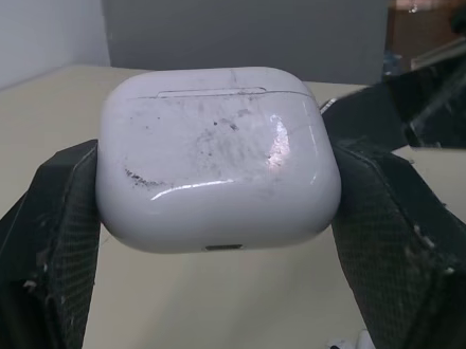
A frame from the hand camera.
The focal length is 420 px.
Teleop here, how wide is the white earbud case so I can set the jaws? Use centimeters. Digits only. -> 4.9
Find the distance between the white earbud case and the camera. Use centimeters. Digits only. -> 8.4
